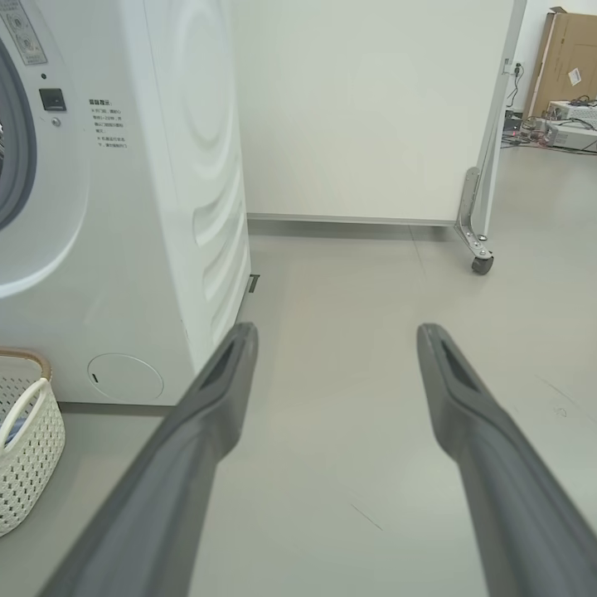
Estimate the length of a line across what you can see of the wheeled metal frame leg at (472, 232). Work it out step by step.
Actual span: about 26.8 cm
Endpoints: (465, 179), (479, 274)
Span in the image = sqrt((479 - 465)^2 + (274 - 179)^2) = 96 px
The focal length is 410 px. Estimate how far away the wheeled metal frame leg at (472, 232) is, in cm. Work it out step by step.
Depth = focal length * actual span / span in the image = 410 * 26.8 / 96 = 114.5 cm
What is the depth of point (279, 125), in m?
1.009
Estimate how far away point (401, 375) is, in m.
0.767
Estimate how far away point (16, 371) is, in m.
0.581
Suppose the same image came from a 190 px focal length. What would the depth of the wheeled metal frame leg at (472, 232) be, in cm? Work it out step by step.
Depth = focal length * actual span / span in the image = 190 * 26.8 / 96 = 53.0 cm
